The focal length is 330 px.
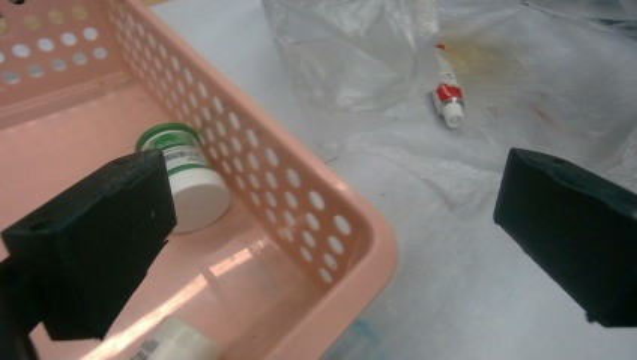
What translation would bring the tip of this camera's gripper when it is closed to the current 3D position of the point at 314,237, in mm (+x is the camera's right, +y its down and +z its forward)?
(-7, 31, 43)

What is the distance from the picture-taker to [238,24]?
349 mm

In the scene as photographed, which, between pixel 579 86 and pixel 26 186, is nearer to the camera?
pixel 26 186

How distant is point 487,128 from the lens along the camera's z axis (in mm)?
275

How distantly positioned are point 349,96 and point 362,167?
7.9 cm

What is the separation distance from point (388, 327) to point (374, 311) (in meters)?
0.010

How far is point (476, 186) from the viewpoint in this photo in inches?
9.23

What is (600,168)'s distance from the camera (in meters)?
0.249

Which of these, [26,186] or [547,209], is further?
[26,186]

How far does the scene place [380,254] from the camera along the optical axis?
0.106 m

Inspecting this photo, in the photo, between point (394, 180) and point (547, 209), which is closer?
point (547, 209)

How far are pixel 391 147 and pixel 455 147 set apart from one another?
53 mm

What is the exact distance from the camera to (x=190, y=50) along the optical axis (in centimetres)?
16.7

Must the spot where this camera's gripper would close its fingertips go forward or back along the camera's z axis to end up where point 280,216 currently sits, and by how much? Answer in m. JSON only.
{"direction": "forward", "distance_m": 0.062}

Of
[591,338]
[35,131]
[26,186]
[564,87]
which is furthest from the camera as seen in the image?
[564,87]

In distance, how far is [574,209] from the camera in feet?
0.207

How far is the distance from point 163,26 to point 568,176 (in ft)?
0.649

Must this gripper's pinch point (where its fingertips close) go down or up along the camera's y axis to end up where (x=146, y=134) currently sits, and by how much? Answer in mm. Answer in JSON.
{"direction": "up", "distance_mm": 22}

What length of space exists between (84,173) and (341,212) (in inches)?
7.32

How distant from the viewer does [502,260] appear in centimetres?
20.0

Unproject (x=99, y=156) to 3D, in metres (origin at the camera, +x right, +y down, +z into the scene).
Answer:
(-0.150, -0.016, 0.222)

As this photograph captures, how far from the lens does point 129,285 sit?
0.219 ft

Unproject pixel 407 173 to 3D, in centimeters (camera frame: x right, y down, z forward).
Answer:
(6.5, -0.5, 23.7)

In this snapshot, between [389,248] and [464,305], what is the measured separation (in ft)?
0.347

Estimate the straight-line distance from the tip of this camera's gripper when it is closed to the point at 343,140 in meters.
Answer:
0.148

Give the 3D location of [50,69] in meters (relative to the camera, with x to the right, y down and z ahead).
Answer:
(-0.201, -0.083, 0.242)

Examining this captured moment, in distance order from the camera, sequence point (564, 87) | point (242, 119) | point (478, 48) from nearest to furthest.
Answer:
point (242, 119)
point (564, 87)
point (478, 48)
